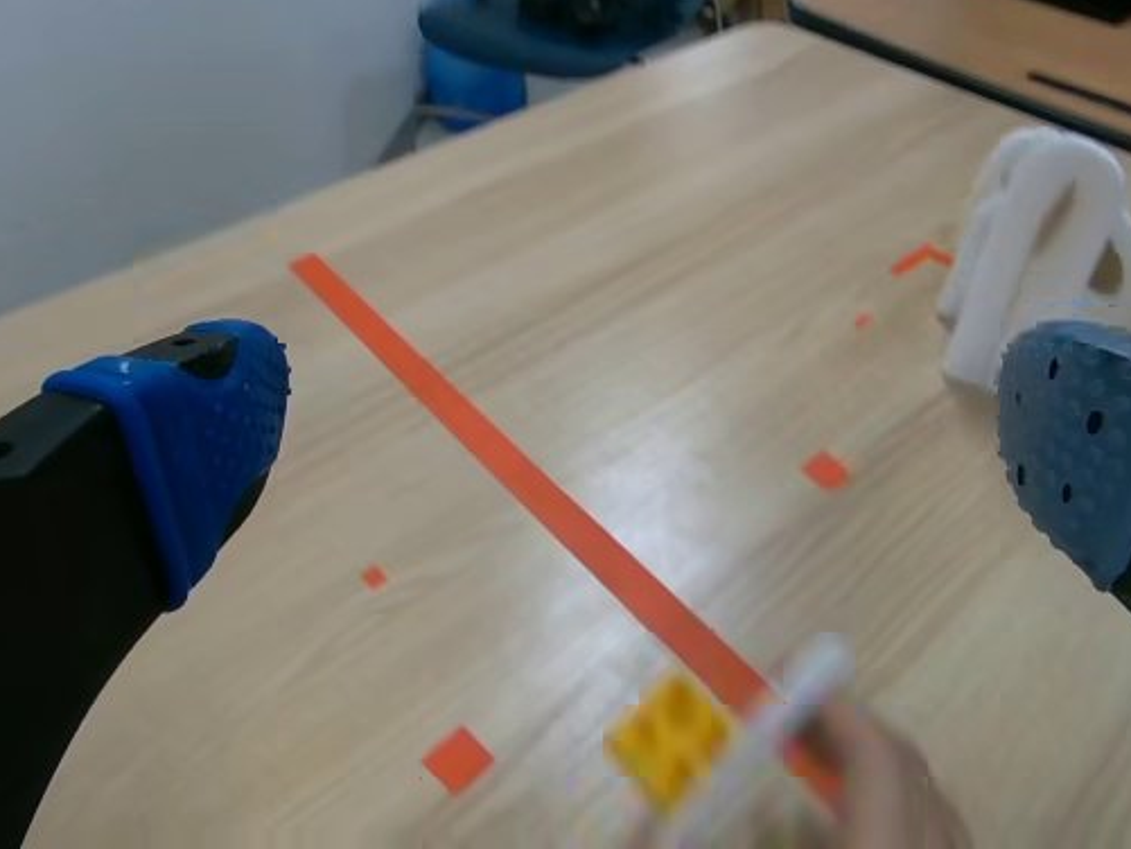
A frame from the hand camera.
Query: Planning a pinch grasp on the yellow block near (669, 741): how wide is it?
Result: 41 mm, roughly.
